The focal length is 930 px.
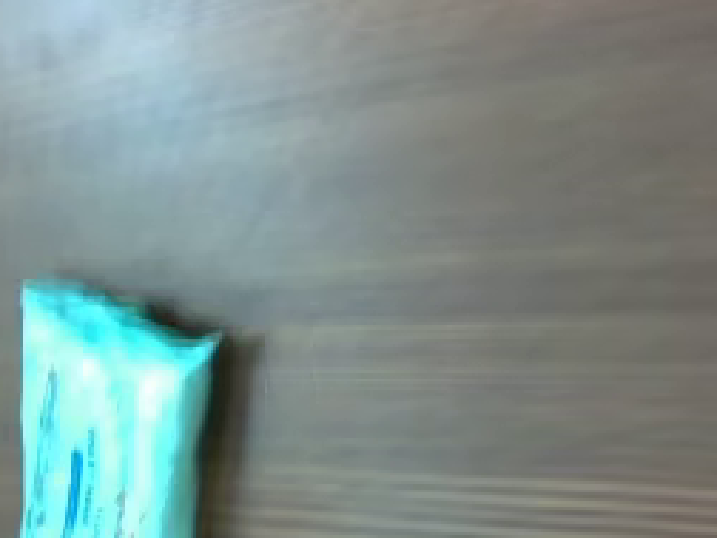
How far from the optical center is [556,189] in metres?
0.269

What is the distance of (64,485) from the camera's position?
0.314m

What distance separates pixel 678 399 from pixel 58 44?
0.228m

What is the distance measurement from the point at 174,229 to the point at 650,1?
153 mm

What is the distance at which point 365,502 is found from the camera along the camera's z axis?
0.301 meters

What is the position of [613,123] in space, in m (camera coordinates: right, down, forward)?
(0.064, -0.037, 0.262)

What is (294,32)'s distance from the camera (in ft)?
0.946

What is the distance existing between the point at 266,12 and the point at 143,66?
47 mm

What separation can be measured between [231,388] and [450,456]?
0.076m

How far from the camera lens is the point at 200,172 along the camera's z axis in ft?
1.006

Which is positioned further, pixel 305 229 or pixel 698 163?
pixel 305 229

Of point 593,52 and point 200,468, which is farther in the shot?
point 200,468

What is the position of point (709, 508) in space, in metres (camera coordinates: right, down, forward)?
(0.092, 0.065, 0.265)

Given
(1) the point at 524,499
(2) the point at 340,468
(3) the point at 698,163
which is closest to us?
(3) the point at 698,163

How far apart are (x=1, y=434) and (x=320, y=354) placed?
0.492 feet

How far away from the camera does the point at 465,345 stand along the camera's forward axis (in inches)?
11.15

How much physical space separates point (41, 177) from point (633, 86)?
0.650ft

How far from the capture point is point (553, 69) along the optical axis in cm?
26.5

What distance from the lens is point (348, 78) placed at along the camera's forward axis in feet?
0.934

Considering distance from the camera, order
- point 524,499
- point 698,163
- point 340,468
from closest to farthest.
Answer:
point 698,163
point 524,499
point 340,468

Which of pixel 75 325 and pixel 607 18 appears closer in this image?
pixel 607 18

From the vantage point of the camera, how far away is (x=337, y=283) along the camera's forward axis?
0.294 m

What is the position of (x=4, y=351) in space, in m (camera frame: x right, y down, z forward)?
(-0.141, 0.032, 0.349)
